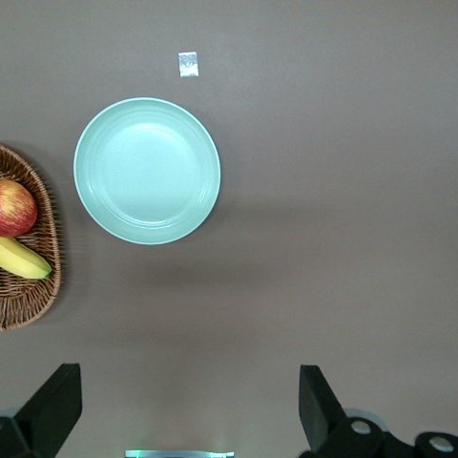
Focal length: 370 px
The red-yellow apple, when compared with the small pale scrap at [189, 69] in the photo, sits on the left.
Measured along the camera's axes, the move that sends the pale mint-green plate at [147, 162] to where the red-yellow apple at [3, 209] is comes to 170 mm left, 69 mm down and 58 mm back.
Sliding the small pale scrap over to the red-yellow apple would move it in the image in this vertical direction: down.
